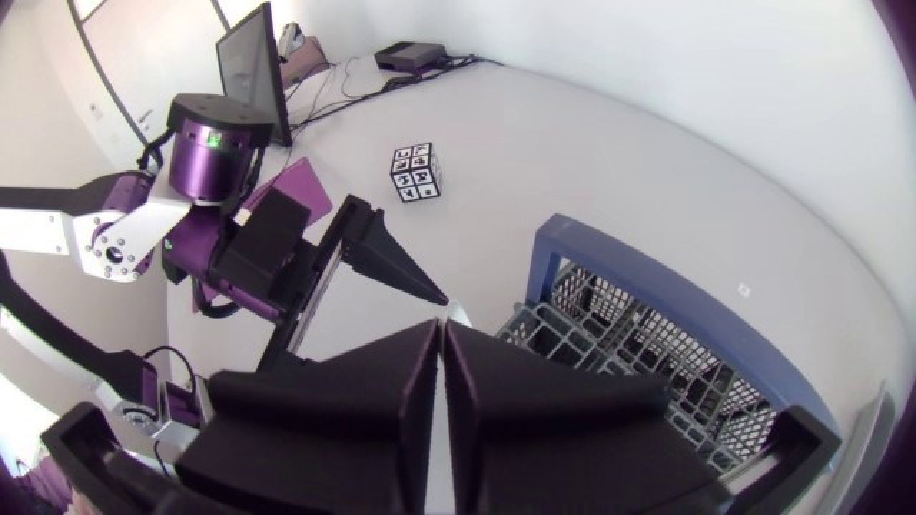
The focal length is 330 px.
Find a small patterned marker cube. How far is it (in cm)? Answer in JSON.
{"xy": [417, 170], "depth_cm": 44.9}
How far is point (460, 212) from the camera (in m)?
0.455
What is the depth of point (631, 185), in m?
0.410
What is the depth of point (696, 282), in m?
0.298
